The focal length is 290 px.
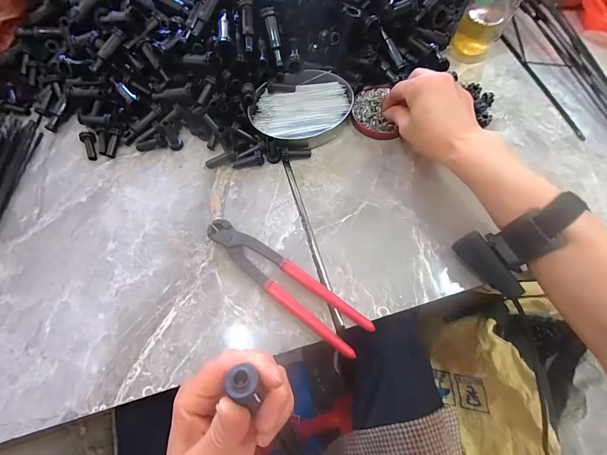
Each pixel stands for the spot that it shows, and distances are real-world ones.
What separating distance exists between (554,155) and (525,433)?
37.0 cm

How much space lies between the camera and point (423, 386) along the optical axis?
409 millimetres

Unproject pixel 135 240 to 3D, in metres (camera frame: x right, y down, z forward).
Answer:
(-0.196, 0.016, 0.334)

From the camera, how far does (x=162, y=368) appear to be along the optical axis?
0.929 ft

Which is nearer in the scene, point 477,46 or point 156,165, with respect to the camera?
point 156,165

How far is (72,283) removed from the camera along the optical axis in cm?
31.9

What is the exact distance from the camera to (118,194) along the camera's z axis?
0.360 meters

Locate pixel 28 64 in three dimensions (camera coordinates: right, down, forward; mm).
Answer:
(-397, -235, 413)

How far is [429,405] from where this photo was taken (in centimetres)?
40.0

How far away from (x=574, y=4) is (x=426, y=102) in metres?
0.370

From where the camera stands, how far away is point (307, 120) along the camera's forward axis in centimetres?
37.4

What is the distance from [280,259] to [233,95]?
22.2 cm

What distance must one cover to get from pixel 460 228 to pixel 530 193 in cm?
8.5

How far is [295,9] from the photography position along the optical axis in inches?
14.18

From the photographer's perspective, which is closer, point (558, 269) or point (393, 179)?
point (558, 269)

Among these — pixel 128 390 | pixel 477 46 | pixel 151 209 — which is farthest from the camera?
pixel 477 46

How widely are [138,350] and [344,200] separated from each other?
274 mm

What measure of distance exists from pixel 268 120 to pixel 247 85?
48 millimetres

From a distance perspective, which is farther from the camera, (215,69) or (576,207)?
(215,69)

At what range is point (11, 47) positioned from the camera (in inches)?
16.31

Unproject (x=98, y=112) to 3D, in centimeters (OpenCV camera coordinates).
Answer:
(-27.2, -15.3, 38.0)

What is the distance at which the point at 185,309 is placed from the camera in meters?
0.304

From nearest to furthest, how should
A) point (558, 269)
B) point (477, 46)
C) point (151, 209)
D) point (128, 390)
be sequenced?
1. point (558, 269)
2. point (128, 390)
3. point (151, 209)
4. point (477, 46)
